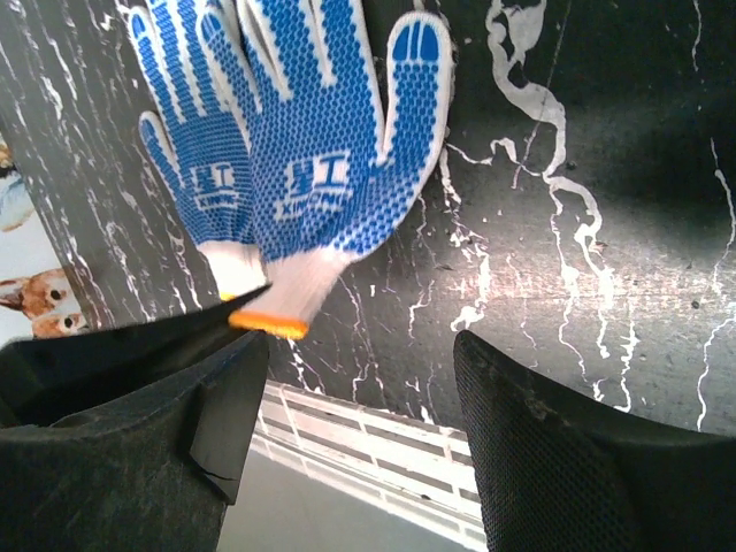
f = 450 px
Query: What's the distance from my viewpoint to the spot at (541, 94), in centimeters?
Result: The camera is 17.1 cm from the spot at (541, 94).
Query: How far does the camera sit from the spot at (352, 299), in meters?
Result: 0.284 m, roughly.
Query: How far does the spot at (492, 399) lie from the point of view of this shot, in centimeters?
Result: 10.7 cm from the camera.
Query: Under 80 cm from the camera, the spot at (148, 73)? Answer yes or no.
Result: Yes.
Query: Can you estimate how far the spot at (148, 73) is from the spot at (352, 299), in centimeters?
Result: My estimate is 22.1 cm.
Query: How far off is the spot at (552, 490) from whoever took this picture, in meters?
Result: 0.074 m or so.
